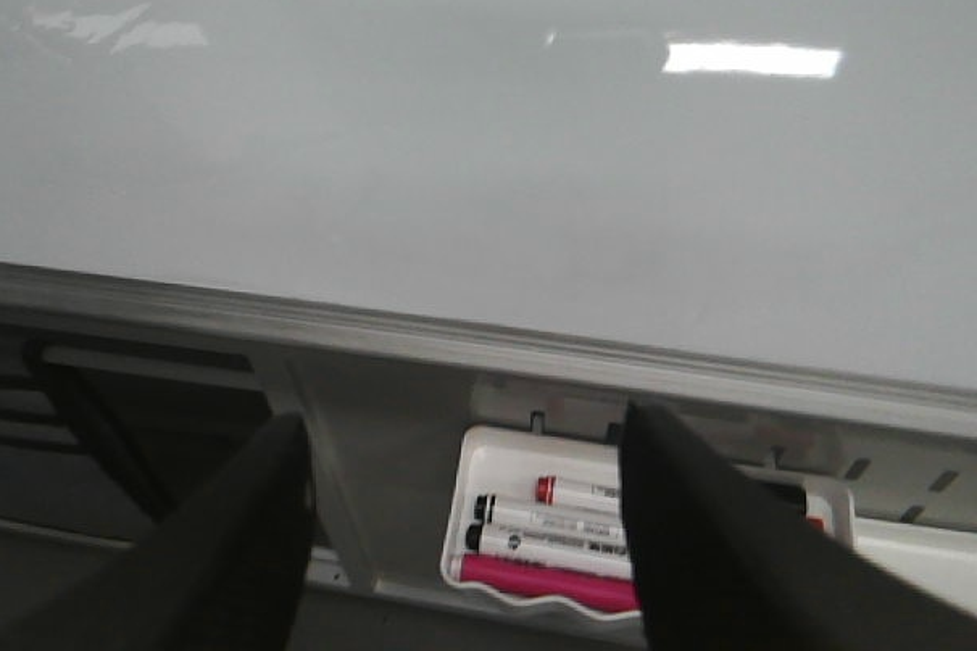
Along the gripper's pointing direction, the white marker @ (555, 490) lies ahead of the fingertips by 0.24 metres.
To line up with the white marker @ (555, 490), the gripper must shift right.
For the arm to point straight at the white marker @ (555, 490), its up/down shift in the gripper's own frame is 0.19 metres down.
